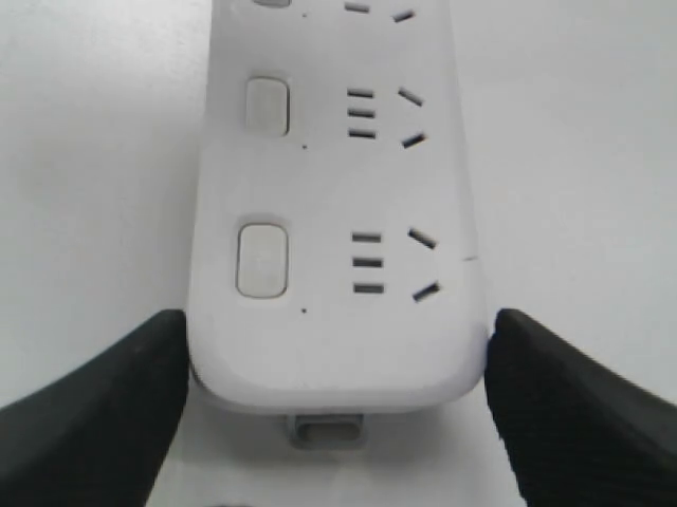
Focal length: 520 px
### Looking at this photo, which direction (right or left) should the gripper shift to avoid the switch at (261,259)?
Right.

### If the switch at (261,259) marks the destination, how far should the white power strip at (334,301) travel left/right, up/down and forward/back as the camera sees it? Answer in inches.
0.6 in left, 0.3 in up, 0.0 in forward.

